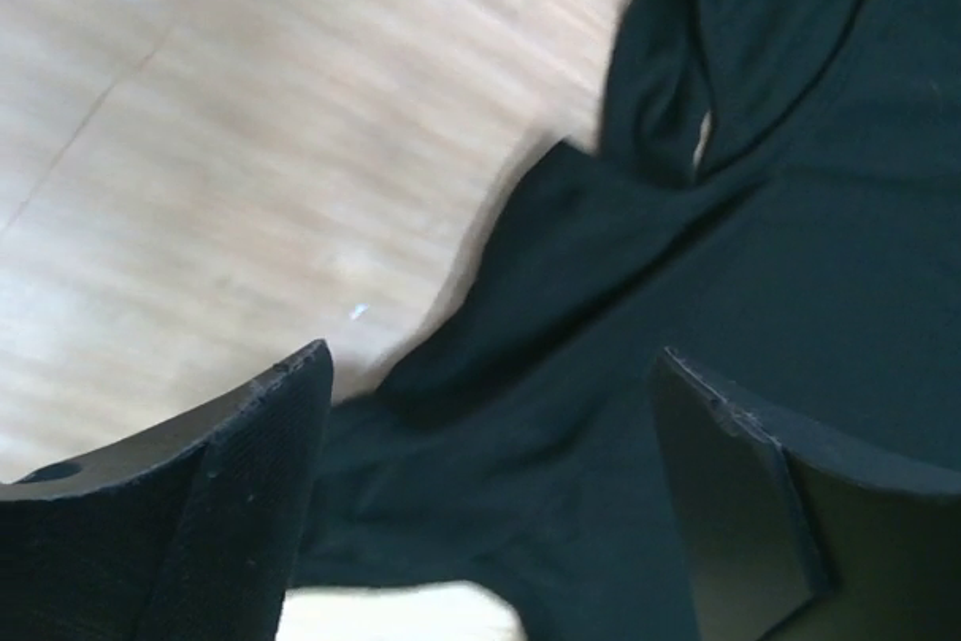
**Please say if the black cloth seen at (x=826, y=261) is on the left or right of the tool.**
right

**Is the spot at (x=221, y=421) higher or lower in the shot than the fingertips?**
lower

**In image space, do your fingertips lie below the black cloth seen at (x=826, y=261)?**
yes

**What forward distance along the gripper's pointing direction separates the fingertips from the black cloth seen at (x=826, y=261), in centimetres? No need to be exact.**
12

